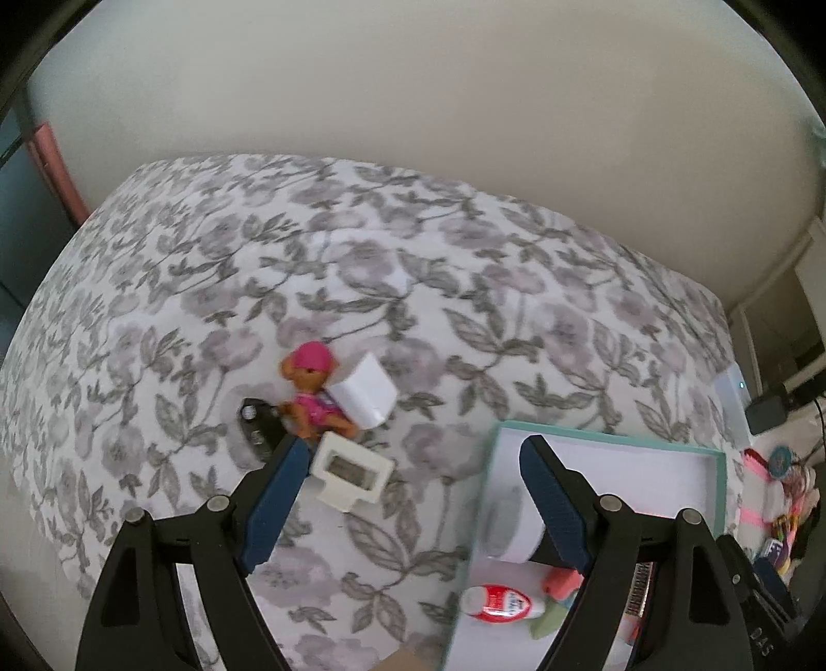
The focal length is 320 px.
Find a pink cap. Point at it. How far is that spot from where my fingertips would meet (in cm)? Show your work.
Where the fingertips would meet: pixel (411, 437), depth ≈ 13.1 cm
Pink cap: pixel (314, 355), depth ≈ 22.6 cm
Forward = object depth - fingertip depth = 22.6 - 13.1 = 9.5 cm
Right of the fingertips ≈ -7.1 cm
Down from the fingertips ≈ -3.4 cm
Distance = sqrt(forward^2 + right^2 + down^2) = sqrt(9.5^2 + (-7.1)^2 + (-3.4)^2) = 12.3 cm
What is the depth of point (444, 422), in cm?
24.5
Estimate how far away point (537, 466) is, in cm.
9.3
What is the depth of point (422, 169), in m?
0.411
